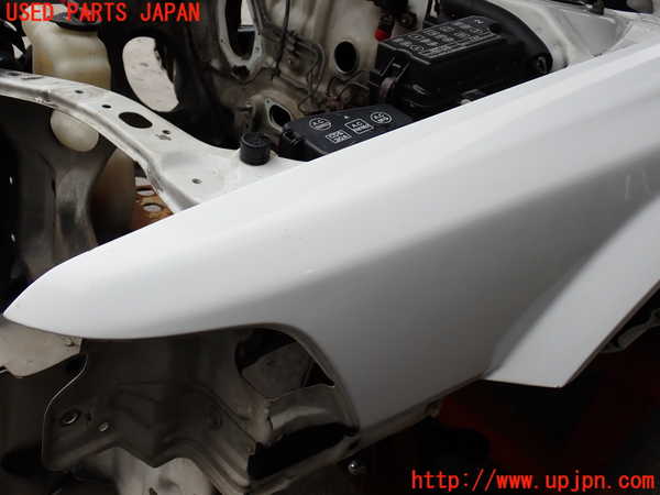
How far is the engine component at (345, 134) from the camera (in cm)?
97.9
